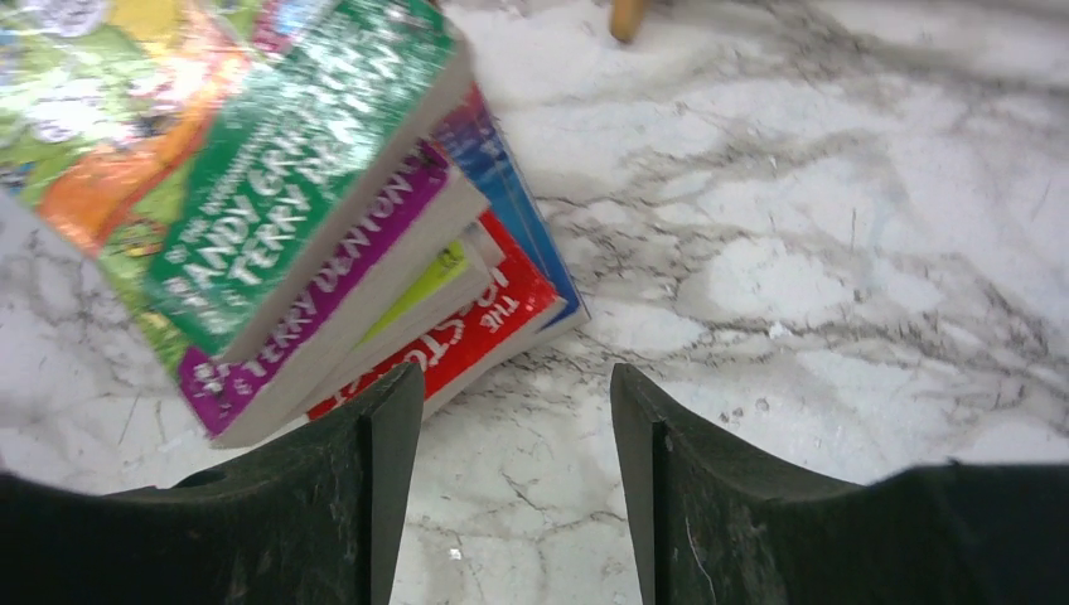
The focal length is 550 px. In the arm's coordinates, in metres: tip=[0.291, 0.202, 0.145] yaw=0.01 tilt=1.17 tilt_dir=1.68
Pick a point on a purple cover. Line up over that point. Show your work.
Purple cover: pixel (221, 387)
Spot straight below the gripper: (579, 414)
Offset right in the picture ≈ -0.113 m
Offset up in the picture ≈ 0.003 m
Picture right, in the arm's axes = (cos(yaw), sin(yaw)) = (cos(0.01), sin(0.01)) = (1.000, 0.010)
Picture up, in the arm's axes = (-sin(yaw), cos(yaw)) = (-0.010, 1.000)
Move = offset right × picture right + offset up × picture up = -0.113 × (1.000, 0.010) + 0.003 × (-0.010, 1.000) = (-0.113, 0.002) m
Goal = tip + move = (0.291, 0.202) + (-0.113, 0.002) = (0.178, 0.204) m
Length of the move = √((-0.113)² + 0.002²) = 0.113 m
Lined up already (within 0.02 m)? 0.113 ≥ 0.02, so no
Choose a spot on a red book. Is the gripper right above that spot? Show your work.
Red book: pixel (477, 339)
Spot straight below the gripper: (579, 414)
Offset right in the picture ≈ -0.040 m
Offset up in the picture ≈ 0.030 m
Picture right, in the arm's axes = (cos(yaw), sin(yaw)) = (cos(0.01), sin(0.01)) = (1.000, 0.010)
Picture up, in the arm's axes = (-sin(yaw), cos(yaw)) = (-0.010, 1.000)
Move = offset right × picture right + offset up × picture up = -0.040 × (1.000, 0.010) + 0.030 × (-0.010, 1.000) = (-0.040, 0.030) m
Goal = tip + move = (0.291, 0.202) + (-0.040, 0.030) = (0.251, 0.232) m
Length of the move = √((-0.040)² + 0.030²) = 0.050 m
Lined up (within 0.02 m)? 0.050 ≥ 0.02, so no
